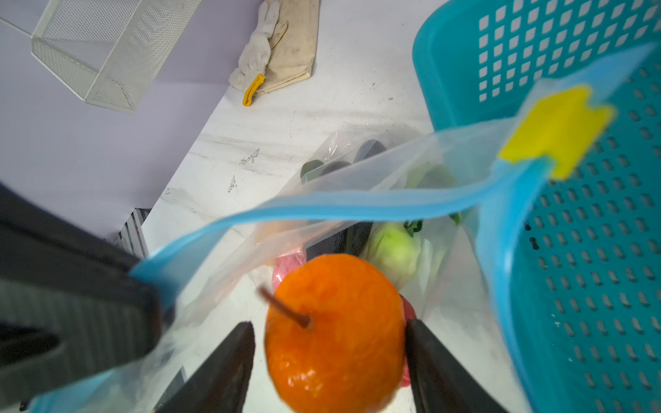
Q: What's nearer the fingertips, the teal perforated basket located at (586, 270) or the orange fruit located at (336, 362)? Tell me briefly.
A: The orange fruit is closer.
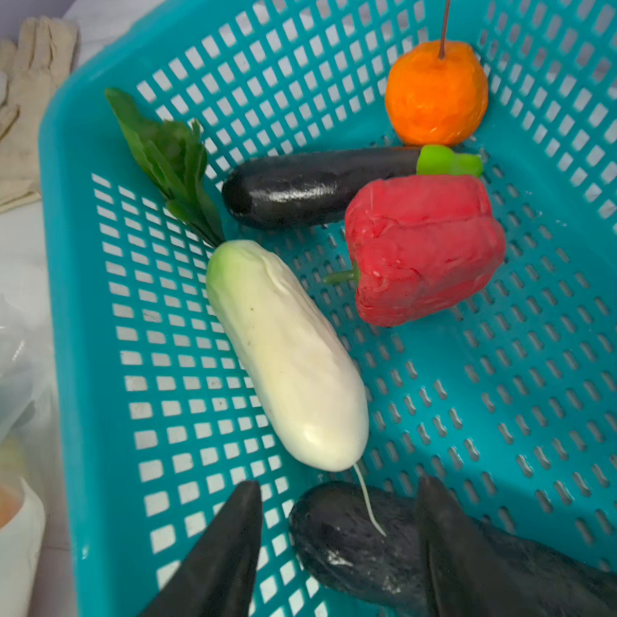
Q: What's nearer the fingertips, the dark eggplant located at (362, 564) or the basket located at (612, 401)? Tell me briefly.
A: The dark eggplant is closer.
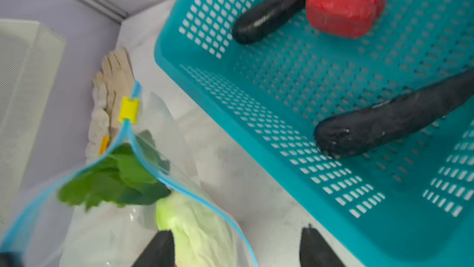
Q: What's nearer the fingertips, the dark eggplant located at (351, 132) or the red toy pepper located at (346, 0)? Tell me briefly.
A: The dark eggplant is closer.
